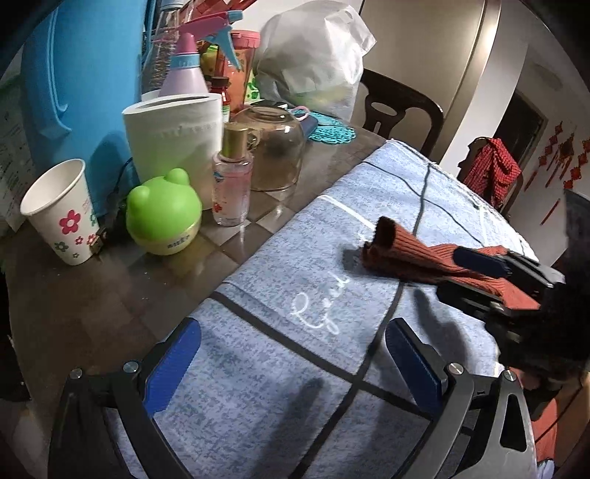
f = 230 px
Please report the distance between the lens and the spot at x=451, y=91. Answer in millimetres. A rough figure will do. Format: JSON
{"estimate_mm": 601}
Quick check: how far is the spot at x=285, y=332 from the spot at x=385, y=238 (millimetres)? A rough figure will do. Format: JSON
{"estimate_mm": 112}
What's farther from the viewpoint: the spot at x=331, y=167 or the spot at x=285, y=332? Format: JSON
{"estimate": "spot at x=331, y=167"}
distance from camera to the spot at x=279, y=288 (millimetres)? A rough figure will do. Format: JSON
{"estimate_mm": 159}
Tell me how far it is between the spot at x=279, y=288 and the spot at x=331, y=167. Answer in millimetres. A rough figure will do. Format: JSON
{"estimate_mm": 242}
